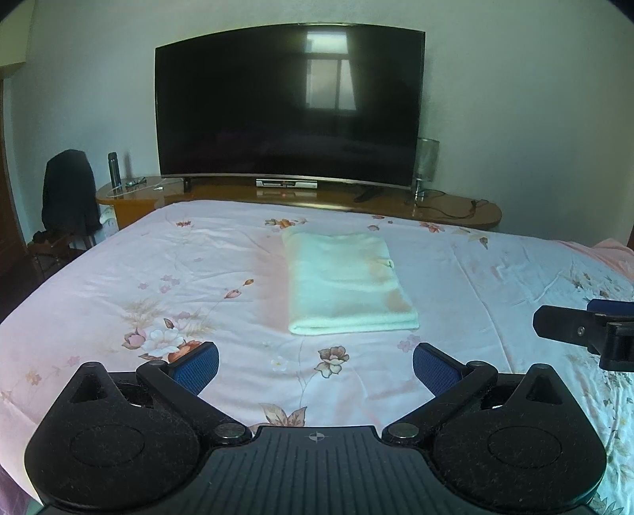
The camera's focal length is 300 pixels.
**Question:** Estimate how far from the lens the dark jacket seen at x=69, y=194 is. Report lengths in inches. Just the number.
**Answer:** 60

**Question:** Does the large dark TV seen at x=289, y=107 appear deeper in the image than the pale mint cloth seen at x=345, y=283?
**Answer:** Yes.

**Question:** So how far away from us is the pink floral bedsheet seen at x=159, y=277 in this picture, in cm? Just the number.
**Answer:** 49

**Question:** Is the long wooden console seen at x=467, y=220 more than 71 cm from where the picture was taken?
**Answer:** Yes.

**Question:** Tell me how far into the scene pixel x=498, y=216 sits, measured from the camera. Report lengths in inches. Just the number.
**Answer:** 46

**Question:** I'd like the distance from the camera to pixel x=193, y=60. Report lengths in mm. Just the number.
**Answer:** 976

